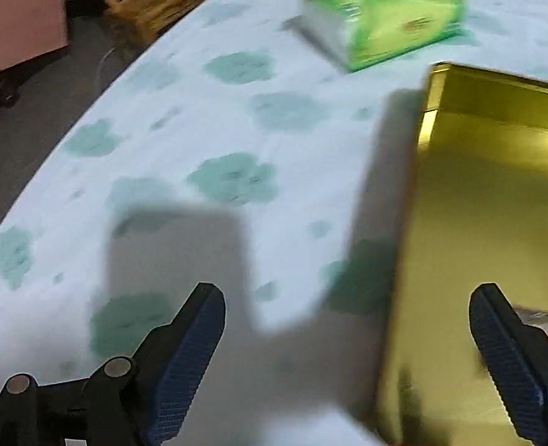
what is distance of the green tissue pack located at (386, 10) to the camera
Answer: about 275 mm
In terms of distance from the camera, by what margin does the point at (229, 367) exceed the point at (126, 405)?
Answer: about 128 mm
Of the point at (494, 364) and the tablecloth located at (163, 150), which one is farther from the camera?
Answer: the tablecloth located at (163, 150)
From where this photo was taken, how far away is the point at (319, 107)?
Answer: about 288 mm
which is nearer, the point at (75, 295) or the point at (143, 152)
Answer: the point at (75, 295)
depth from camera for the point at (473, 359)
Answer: about 176 mm
